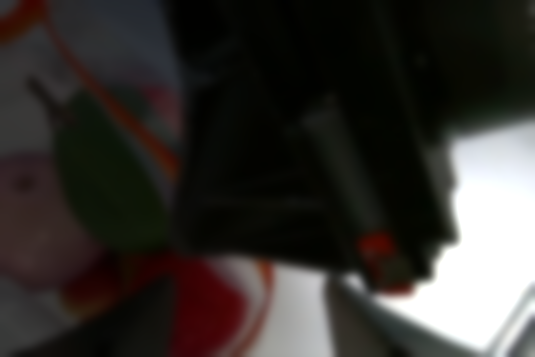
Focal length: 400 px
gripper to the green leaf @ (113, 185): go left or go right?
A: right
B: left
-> B
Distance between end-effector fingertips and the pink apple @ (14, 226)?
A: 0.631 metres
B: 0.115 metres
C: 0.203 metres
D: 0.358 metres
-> B
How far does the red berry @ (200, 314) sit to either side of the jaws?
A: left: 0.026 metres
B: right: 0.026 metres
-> A
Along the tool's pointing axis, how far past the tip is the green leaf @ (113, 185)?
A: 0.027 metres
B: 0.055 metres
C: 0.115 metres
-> B
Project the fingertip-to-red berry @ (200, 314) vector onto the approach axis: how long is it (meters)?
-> 0.013 metres
